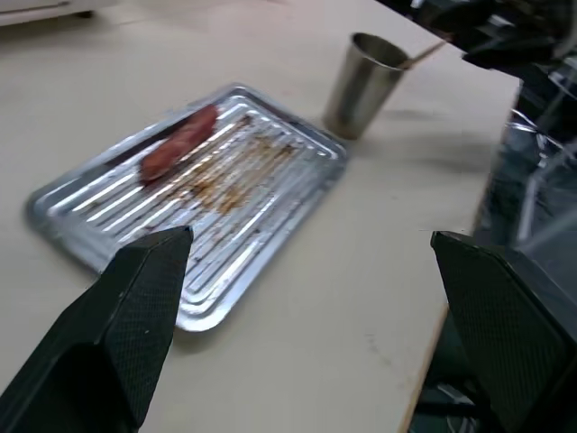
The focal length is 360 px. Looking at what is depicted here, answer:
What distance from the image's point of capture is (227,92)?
32.8 cm

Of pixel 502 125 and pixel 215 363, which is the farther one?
pixel 502 125

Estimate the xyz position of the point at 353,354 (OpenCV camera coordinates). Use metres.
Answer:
(0.042, 0.080, 0.206)

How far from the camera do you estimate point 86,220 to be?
208 millimetres

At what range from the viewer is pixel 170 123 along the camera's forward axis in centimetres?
28.2

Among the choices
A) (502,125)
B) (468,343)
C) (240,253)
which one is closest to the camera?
(468,343)

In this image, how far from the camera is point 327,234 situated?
0.841 ft

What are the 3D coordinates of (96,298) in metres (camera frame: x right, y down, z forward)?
(-0.033, 0.014, 0.063)

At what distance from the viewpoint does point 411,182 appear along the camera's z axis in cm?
32.5

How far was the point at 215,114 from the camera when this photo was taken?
0.299 metres

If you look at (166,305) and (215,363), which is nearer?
(166,305)

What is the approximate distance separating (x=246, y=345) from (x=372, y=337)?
3.16 inches

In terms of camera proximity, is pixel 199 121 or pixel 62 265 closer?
pixel 62 265

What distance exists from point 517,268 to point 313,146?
264mm

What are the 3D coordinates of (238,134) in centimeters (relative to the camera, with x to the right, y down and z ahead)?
(-3.8, -7.2, 30.3)

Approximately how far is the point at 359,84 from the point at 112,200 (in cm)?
22.8

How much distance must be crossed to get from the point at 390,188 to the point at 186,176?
0.567 ft

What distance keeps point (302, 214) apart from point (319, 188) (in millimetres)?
37

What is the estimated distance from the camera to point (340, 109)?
0.340 m

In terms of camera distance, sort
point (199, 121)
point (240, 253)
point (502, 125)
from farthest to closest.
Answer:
point (502, 125)
point (199, 121)
point (240, 253)

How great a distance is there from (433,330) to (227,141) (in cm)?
21.1

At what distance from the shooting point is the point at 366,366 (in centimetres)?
20.5

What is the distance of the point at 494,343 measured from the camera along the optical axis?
0.231ft
